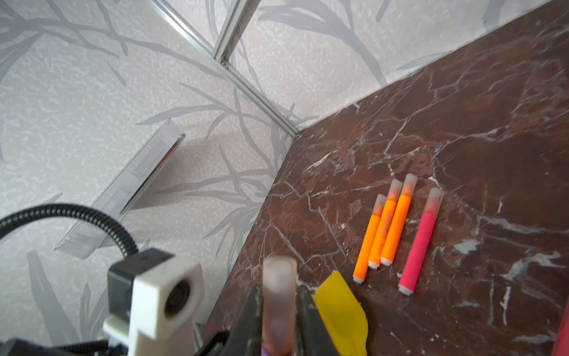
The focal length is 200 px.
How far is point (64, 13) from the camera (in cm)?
53.0
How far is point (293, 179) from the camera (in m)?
0.620
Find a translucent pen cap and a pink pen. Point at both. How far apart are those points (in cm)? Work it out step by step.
Translucent pen cap: pixel (435, 195), depth ≈ 26.0 cm
Pink pen: pixel (415, 258), depth ≈ 24.0 cm
Difference in the image plane ≈ 8.0 cm
Depth difference = 26.0 - 24.0 = 2.0 cm
Total distance = sqrt(difference in the image plane^2 + depth difference^2) = sqrt(8.0^2 + 2.0^2) = 8.2 cm
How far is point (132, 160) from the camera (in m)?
0.473
